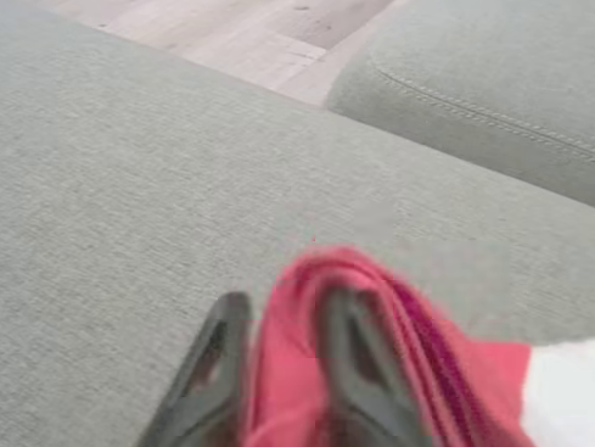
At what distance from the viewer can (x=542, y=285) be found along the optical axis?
0.28m

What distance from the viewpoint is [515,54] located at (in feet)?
1.71

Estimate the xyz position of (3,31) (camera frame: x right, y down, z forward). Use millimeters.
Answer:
(-212, -138, 430)

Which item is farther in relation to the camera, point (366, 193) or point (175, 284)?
point (366, 193)

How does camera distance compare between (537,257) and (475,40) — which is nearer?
(537,257)

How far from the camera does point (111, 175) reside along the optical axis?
1.004ft

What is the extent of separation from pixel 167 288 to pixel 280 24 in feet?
3.91

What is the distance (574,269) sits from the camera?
295mm

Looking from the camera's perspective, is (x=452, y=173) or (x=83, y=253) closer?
(x=83, y=253)

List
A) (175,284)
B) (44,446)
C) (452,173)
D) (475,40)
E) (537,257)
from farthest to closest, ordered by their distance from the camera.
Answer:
(475,40) > (452,173) > (537,257) > (175,284) > (44,446)

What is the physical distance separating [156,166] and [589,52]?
0.40 m

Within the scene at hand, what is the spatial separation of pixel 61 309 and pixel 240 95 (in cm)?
20.3

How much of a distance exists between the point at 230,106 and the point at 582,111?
281mm

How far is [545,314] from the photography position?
0.27 meters

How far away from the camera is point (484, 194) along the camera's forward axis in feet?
1.12

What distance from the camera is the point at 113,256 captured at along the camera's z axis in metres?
0.26

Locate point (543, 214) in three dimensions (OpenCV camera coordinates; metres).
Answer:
(0.134, -0.004, 0.332)

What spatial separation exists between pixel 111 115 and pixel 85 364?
0.18 metres

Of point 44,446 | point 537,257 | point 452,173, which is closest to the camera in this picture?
point 44,446

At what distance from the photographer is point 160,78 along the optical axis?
0.40 metres

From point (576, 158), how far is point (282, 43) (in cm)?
92.1

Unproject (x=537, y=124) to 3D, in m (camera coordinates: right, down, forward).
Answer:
(0.187, -0.076, 0.479)

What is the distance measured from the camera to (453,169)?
36.1 cm
